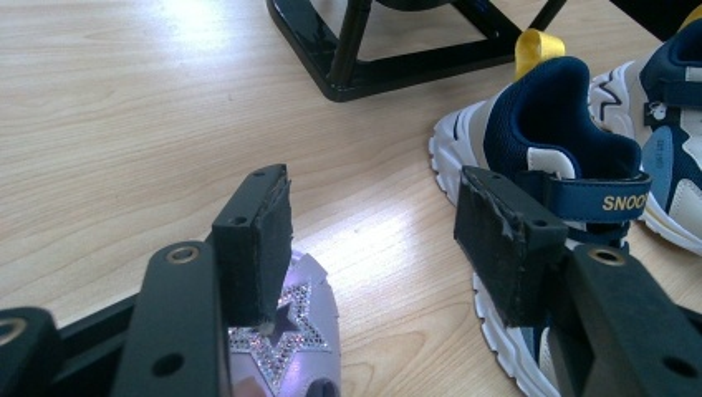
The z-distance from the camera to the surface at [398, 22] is 37.6 centimeters.
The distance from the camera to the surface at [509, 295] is 8.1 centimeters.
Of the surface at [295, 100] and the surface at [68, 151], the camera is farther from the surface at [295, 100].
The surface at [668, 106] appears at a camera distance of 29.8 centimeters.
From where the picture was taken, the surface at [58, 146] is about 21.5 centimeters away.
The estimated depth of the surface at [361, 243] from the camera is 23.0 centimeters.
